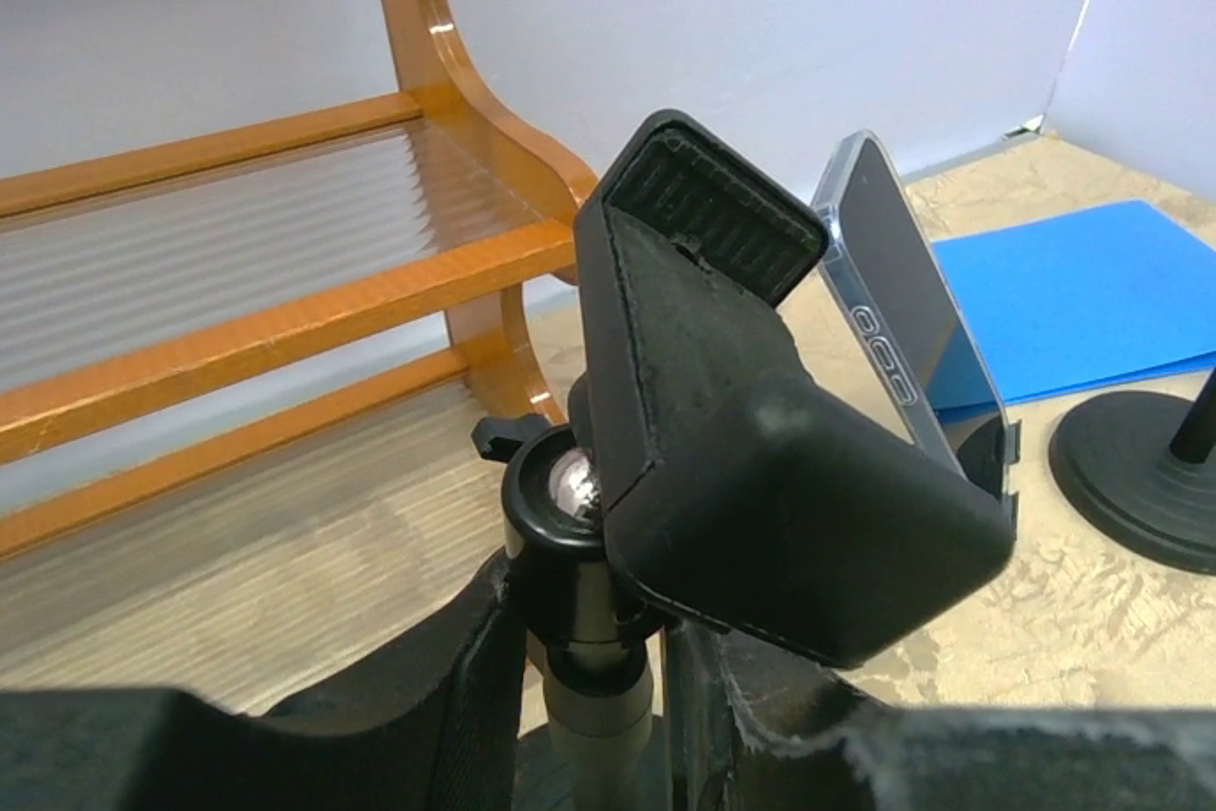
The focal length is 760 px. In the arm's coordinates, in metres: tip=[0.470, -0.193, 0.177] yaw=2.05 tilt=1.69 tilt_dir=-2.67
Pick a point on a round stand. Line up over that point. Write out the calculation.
Round stand: pixel (1213, 515)
Spot straight below the gripper: (611, 558)
Error right in the picture ~ 0.265 m
Error up in the picture ~ 0.136 m
Picture right, in the arm's axes = (cos(yaw), sin(yaw)) = (cos(2.05), sin(2.05)) = (-0.461, 0.887)
Picture up, in the arm's axes = (-sin(yaw), cos(yaw)) = (-0.887, -0.461)
Move = error right * picture right + error up * picture up = 0.265 * (-0.461, 0.887) + 0.136 * (-0.887, -0.461) = (-0.243, 0.172) m
Target = tip + move = (0.470, -0.193) + (-0.243, 0.172) = (0.227, -0.021) m
Length of the move = sqrt((-0.243)**2 + 0.172**2) = 0.298 m
Lined up before moving (within 0.02 m)? 0.298 >= 0.02, so no
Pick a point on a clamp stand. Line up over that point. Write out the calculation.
Clamp stand: pixel (1176, 480)
Spot straight below the gripper: (611, 558)
Error right in the picture ~ 0.257 m
Error up in the picture ~ 0.156 m
Picture right, in the arm's axes = (cos(yaw), sin(yaw)) = (cos(2.05), sin(2.05)) = (-0.461, 0.887)
Picture up, in the arm's axes = (-sin(yaw), cos(yaw)) = (-0.887, -0.461)
Move = error right * picture right + error up * picture up = 0.257 * (-0.461, 0.887) + 0.156 * (-0.887, -0.461) = (-0.257, 0.156) m
Target = tip + move = (0.470, -0.193) + (-0.257, 0.156) = (0.213, -0.037) m
Length of the move = sqrt((-0.257)**2 + 0.156**2) = 0.301 m
Lined up before moving (within 0.02 m)? 0.301 >= 0.02, so no
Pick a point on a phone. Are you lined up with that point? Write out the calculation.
Phone: pixel (880, 272)
Spot straight below the gripper: (611, 558)
Error right in the picture ~ 0.081 m
Error up in the picture ~ 0.118 m
Picture right, in the arm's axes = (cos(yaw), sin(yaw)) = (cos(2.05), sin(2.05)) = (-0.461, 0.887)
Picture up, in the arm's axes = (-sin(yaw), cos(yaw)) = (-0.887, -0.461)
Move = error right * picture right + error up * picture up = 0.081 * (-0.461, 0.887) + 0.118 * (-0.887, -0.461) = (-0.142, 0.017) m
Target = tip + move = (0.470, -0.193) + (-0.142, 0.017) = (0.328, -0.176) m
Length of the move = sqrt((-0.142)**2 + 0.017**2) = 0.143 m
Lined up (within 0.02 m)? 0.143 >= 0.02, so no
